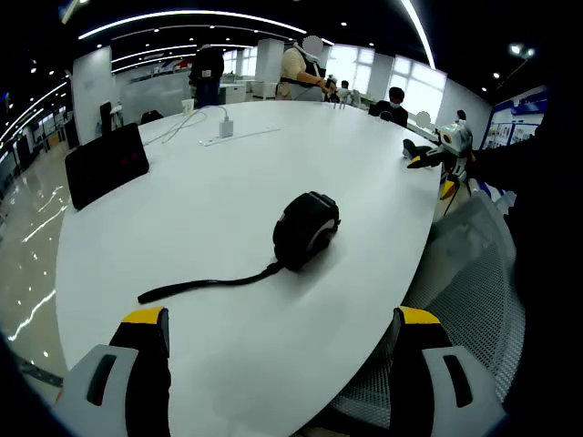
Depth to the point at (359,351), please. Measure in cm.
18 cm.
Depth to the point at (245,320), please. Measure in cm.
19 cm.
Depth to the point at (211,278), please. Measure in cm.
22 cm.
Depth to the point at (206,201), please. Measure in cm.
32 cm.
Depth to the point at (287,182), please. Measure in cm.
40 cm.
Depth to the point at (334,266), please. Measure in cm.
26 cm.
